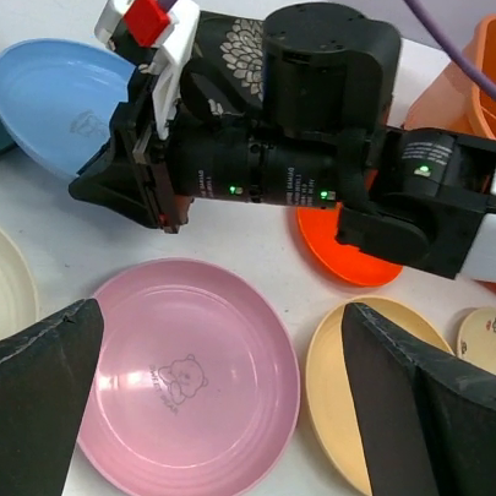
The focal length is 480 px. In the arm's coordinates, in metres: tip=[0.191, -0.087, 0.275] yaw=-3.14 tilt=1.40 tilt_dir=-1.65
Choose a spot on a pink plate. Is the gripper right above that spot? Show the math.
Pink plate: at (184, 388)
Where the gripper would land: (78, 431)
Gap right in the image ≈ 0.080 m
Gap up in the image ≈ 0.041 m
Image right, in the arm's axes = (cos(yaw), sin(yaw)) = (cos(-3.14), sin(-3.14)) = (-1.000, -0.002)
Image up, in the arm's axes = (-sin(yaw), cos(yaw)) = (0.002, -1.000)
Move = gap right × image right + gap up × image up = 0.080 × (-1.000, -0.002) + 0.041 × (0.002, -1.000) = (-0.080, -0.041) m
Target = tip + move = (0.191, -0.087) + (-0.080, -0.041) = (0.111, -0.128) m
Length of the move = √((-0.080)² + (-0.041)²) = 0.090 m
Lined up (within 0.02 m)? 0.090 ≥ 0.02, so no
